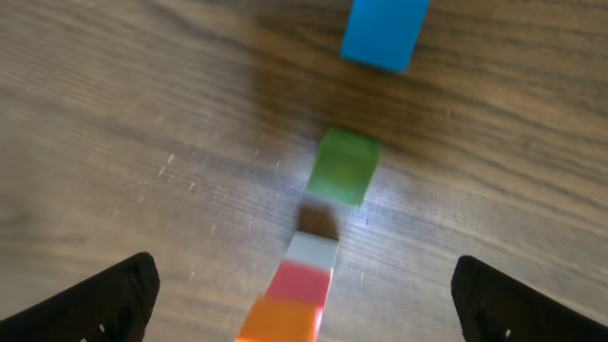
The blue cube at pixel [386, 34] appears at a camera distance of 11.5 cm.
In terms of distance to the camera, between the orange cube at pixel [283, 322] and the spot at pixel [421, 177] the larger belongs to the spot at pixel [421, 177].
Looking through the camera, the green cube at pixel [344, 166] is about 13.4 cm away.
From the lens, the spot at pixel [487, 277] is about 8.1 cm away.
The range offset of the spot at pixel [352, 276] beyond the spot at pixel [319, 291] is 4.3 cm.
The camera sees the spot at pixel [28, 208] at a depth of 21.9 cm.
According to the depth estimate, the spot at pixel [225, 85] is 16.1 cm from the camera.
